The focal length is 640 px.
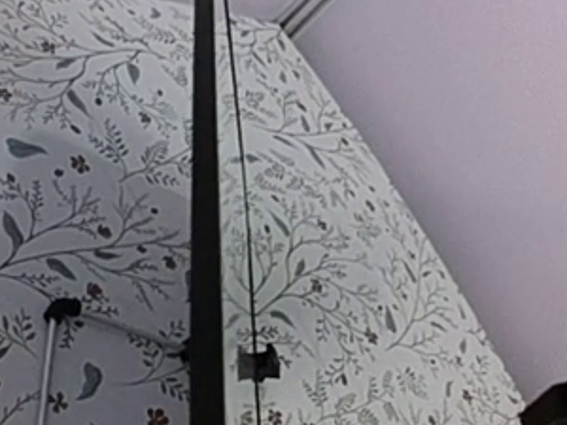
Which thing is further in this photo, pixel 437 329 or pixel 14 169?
pixel 437 329

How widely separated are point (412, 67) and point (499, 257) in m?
0.29

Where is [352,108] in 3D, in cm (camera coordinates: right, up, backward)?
(10.2, 15.2, -93.6)

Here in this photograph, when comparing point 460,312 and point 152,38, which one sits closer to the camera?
point 152,38

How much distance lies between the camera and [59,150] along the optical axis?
456 millimetres

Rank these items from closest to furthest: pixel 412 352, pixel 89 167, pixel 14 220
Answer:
pixel 14 220 → pixel 89 167 → pixel 412 352

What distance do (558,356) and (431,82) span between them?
1.329 feet

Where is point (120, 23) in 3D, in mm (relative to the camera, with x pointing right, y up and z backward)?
(-162, 195, -625)

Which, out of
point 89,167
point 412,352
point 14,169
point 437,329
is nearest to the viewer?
point 14,169

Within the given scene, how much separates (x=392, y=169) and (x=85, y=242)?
1.884ft

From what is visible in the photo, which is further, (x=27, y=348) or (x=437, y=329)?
(x=437, y=329)

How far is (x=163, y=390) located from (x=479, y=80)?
0.62 m

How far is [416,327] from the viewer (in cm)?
67.9

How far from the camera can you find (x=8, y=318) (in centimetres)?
34.5

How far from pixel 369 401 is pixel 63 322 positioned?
0.29 metres

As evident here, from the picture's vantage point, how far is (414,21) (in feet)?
2.86

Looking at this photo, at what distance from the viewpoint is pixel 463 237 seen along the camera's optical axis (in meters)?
0.86

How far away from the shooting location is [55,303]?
371mm

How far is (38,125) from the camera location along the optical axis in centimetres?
45.5

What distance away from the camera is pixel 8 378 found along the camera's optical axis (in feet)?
1.05

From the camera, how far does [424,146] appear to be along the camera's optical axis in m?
0.88

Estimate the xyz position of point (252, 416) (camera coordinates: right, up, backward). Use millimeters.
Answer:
(-20, -142, -433)

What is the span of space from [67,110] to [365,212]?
38.2 centimetres
